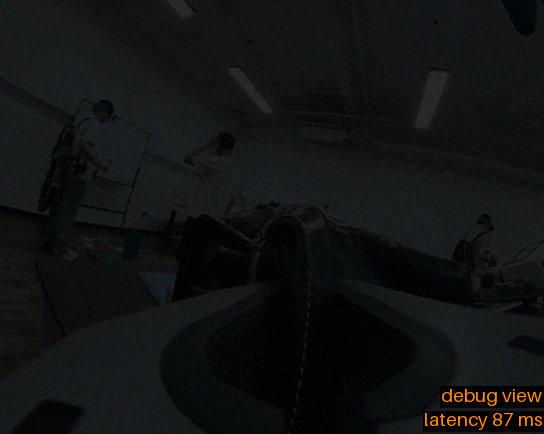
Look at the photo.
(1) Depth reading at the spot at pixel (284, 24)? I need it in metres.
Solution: 2.27
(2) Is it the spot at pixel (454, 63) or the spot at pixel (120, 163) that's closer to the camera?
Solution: spot at pixel (454, 63)
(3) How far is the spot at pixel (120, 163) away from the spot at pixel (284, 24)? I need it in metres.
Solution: 3.25
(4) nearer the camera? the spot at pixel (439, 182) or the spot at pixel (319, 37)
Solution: spot at pixel (319, 37)
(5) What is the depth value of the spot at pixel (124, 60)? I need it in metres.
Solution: 2.55
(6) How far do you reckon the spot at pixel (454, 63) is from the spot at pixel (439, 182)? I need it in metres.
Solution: 2.28
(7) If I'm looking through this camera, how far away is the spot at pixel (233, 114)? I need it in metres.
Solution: 5.07
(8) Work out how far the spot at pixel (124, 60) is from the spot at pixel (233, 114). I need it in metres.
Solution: 2.89
